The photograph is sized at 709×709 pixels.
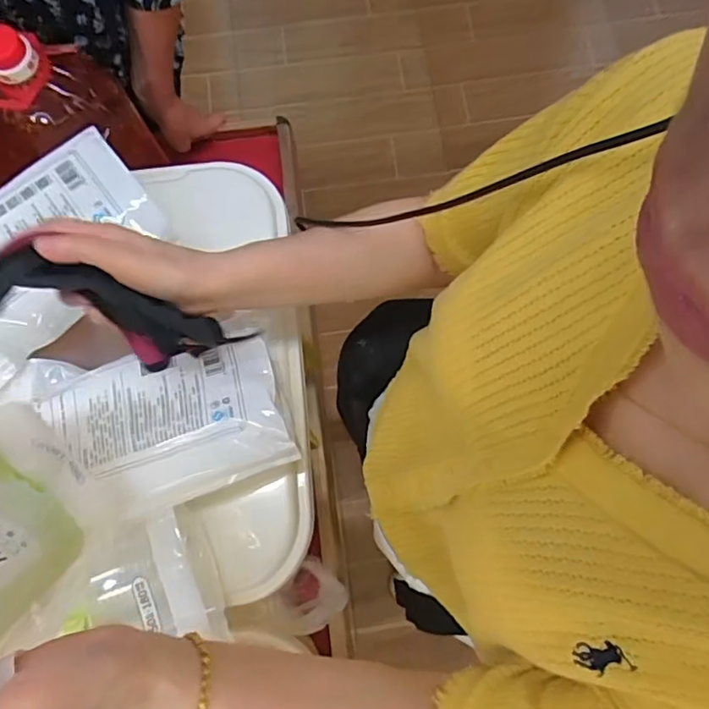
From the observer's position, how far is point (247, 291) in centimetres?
42.6

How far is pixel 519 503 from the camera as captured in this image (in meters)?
0.30

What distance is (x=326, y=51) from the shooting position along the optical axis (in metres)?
1.83

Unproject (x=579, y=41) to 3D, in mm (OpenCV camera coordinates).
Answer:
(701, -975, 1775)

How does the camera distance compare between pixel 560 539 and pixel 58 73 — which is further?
pixel 58 73

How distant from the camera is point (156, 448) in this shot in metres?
0.46

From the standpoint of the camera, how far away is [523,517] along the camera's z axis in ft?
0.96

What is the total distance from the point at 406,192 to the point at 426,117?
13.23 inches

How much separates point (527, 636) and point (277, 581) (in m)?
0.29

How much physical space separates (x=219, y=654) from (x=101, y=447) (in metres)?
0.22

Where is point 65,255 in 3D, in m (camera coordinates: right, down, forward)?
(-0.186, -0.064, 0.366)

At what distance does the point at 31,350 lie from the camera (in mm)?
537

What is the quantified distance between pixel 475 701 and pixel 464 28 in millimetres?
1991

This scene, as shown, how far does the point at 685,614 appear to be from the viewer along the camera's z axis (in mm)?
219

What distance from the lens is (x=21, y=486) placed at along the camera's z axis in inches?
13.37

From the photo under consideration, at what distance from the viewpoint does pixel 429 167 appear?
5.219ft

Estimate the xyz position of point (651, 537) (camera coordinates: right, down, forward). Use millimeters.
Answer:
(126, 77, 241)

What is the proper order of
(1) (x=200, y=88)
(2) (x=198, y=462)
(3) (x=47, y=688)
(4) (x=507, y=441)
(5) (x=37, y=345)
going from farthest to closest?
(1) (x=200, y=88), (5) (x=37, y=345), (2) (x=198, y=462), (4) (x=507, y=441), (3) (x=47, y=688)

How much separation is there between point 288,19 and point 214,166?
1.52m

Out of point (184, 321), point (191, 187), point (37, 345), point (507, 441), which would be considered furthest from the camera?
point (191, 187)

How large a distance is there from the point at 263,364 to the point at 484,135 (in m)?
1.38

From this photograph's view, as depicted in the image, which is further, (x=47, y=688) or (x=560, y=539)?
(x=560, y=539)

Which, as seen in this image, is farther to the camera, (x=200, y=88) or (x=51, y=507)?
(x=200, y=88)
